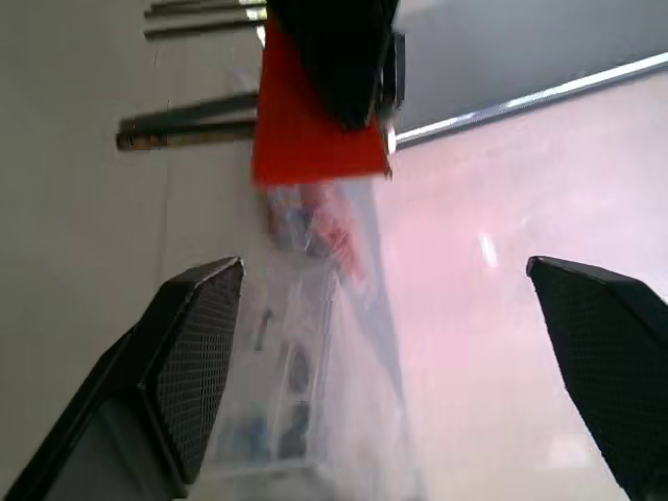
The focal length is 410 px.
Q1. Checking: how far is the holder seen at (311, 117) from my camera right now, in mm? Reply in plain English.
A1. Roughly 107 millimeters from the viewpoint.

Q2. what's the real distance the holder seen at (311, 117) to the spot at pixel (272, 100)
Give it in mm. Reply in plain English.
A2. It's about 11 millimeters.

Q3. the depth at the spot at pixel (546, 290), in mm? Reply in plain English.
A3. Estimated at 96 millimeters.

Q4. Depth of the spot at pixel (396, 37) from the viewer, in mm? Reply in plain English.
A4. The spot at pixel (396, 37) sits about 112 millimeters away.

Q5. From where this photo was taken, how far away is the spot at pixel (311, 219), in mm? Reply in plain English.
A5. Somewhere near 475 millimeters.

